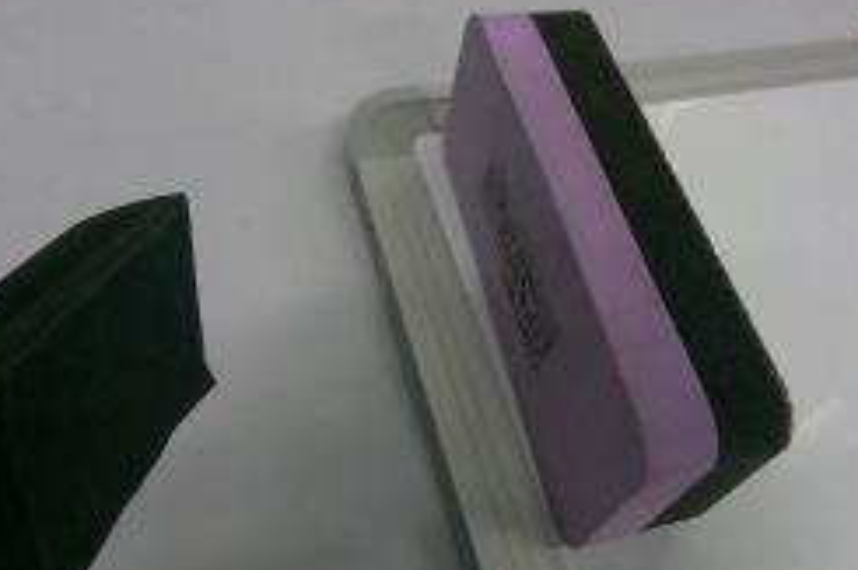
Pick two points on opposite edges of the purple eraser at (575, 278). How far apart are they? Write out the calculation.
True size ≈ 10.6 cm
Endpoints: (495, 16), (649, 521)
Apparent size = √((649 − 495)² + (521 − 16)²) = 528 px
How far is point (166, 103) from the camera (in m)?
0.22
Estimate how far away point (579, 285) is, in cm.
13.1
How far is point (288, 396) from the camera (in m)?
0.17
